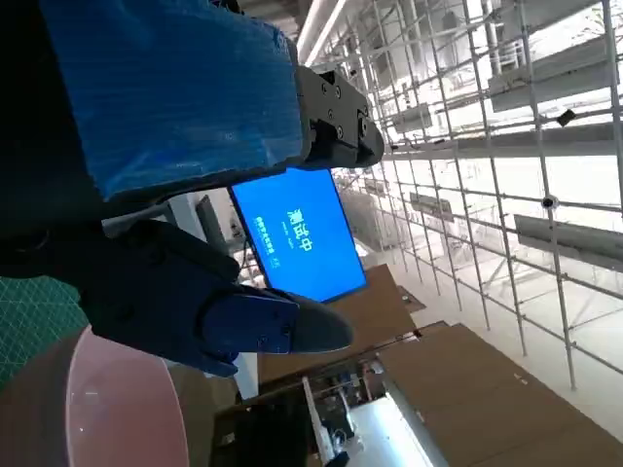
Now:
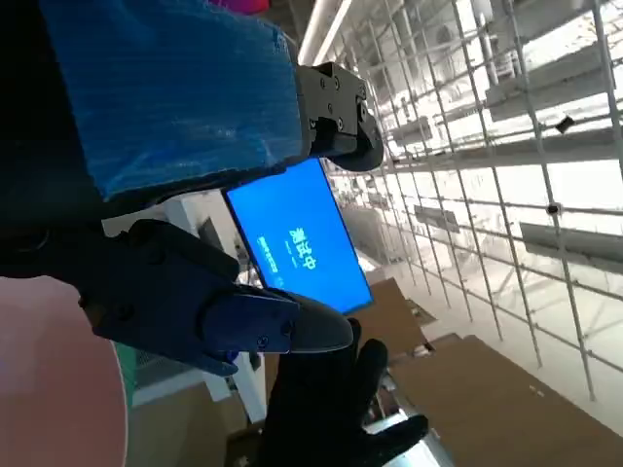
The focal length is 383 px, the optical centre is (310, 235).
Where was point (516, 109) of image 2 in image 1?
[518, 100]
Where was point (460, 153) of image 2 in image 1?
[459, 142]
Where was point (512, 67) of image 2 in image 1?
[516, 57]
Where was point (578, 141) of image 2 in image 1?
[578, 135]
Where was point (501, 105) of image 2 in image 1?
[503, 95]
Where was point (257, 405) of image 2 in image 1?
[248, 381]
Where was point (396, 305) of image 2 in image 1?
[389, 292]
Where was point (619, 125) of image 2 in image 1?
[619, 121]
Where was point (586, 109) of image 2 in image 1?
[588, 103]
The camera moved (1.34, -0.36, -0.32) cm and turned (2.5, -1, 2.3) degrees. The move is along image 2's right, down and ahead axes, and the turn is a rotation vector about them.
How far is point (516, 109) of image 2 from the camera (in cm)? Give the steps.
Match in image 1: (518, 100)
Lens distortion: small
With the camera's turn undone = (518, 100) rotated by (-2.5, 1, -2.3) degrees = (518, 109)
Parallax in x = 518 - 516 = 2 px, too small to triangulate
Estimated depth ~ 285.5 cm
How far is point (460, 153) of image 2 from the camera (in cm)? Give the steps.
Match in image 1: (459, 142)
Lens distortion: small
With the camera's turn undone = (459, 142) rotated by (-2.5, 1, -2.3) degrees = (462, 153)
Parallax in x = 462 - 460 = 2 px, too small to triangulate
Estimated depth ~ 372.8 cm
